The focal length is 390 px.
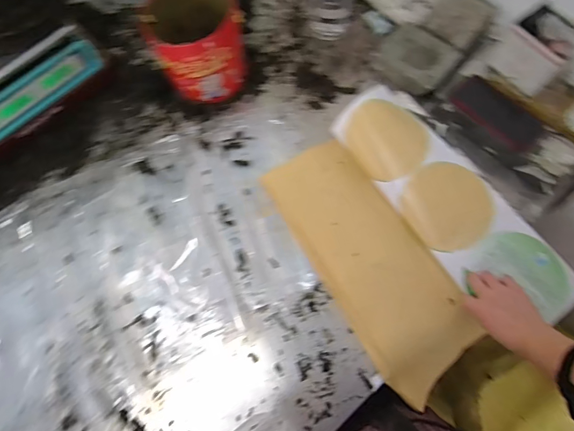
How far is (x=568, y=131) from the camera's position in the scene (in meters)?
0.75

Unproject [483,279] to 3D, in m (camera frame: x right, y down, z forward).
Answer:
(0.316, 0.101, 0.641)

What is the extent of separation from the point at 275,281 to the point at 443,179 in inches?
13.93

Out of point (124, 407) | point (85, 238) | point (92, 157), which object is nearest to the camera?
point (124, 407)

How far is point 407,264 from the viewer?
0.69 metres

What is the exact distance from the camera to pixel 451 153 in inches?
27.82

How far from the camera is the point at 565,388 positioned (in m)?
0.48

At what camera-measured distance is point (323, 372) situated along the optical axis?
0.66 m

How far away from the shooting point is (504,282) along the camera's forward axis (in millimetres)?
634

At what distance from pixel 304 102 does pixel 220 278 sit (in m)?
0.40

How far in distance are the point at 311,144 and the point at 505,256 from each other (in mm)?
399

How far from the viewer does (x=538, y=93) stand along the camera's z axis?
752mm

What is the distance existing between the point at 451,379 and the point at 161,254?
743 millimetres

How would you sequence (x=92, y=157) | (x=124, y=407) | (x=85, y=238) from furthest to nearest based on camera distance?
(x=92, y=157) > (x=85, y=238) > (x=124, y=407)

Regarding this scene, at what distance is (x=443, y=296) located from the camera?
68.6 cm

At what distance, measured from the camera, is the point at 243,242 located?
723 millimetres

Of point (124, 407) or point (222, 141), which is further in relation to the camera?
point (222, 141)

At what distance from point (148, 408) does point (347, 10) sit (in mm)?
842

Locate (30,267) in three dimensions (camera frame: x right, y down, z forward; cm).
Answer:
(-46.5, 9.1, 71.3)

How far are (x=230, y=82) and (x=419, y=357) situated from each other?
0.62 metres

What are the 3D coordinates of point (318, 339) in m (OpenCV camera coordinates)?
(0.052, 0.206, 0.682)

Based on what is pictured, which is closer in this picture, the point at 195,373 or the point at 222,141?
the point at 195,373
